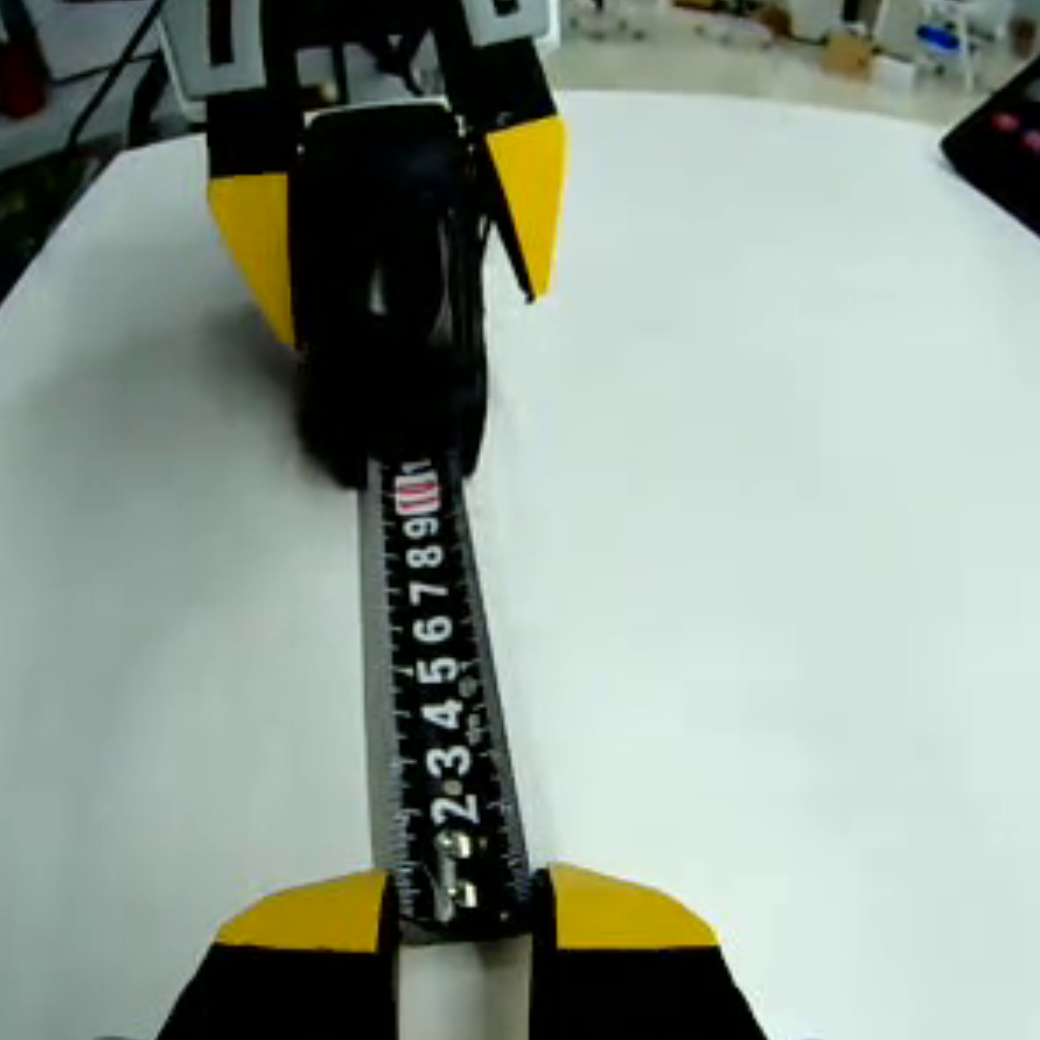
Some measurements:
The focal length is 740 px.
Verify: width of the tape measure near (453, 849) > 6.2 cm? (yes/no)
No.
